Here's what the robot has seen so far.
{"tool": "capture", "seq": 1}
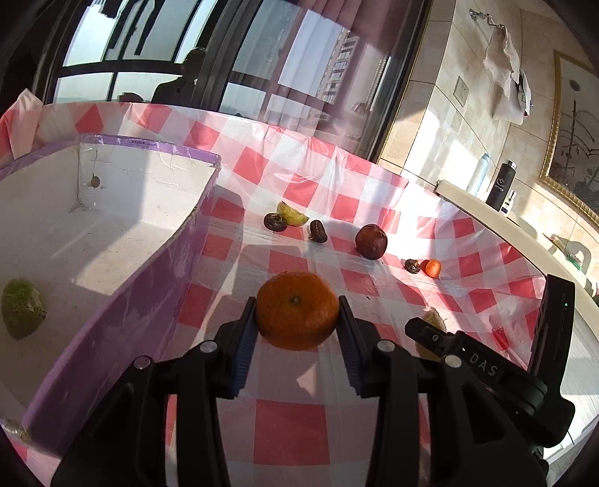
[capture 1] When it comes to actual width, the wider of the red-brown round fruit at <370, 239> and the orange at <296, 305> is the red-brown round fruit.
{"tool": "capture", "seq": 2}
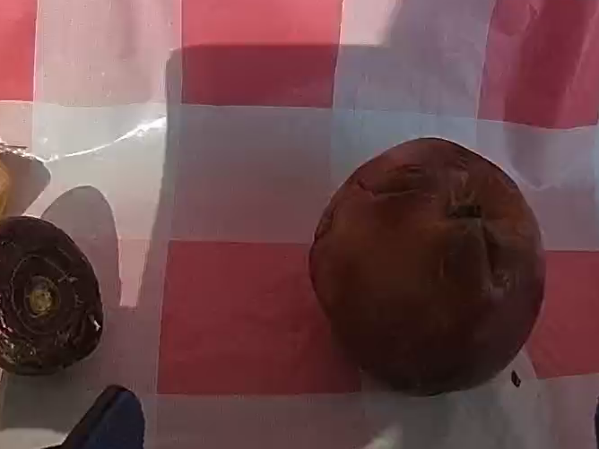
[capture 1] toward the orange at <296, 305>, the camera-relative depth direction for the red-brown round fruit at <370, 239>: closer
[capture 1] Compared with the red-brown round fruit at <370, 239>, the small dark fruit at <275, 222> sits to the left in the photo.
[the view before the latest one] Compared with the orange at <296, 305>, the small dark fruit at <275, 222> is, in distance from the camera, farther.
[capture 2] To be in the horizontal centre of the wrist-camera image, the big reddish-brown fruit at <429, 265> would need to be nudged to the left.
